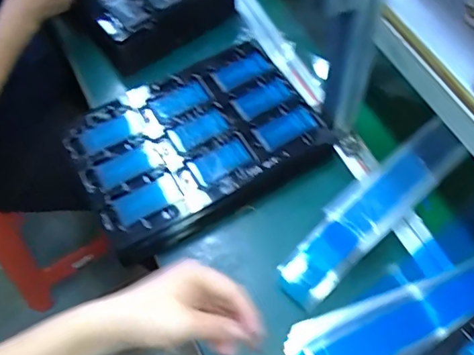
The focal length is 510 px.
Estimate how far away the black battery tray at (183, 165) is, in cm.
73.6
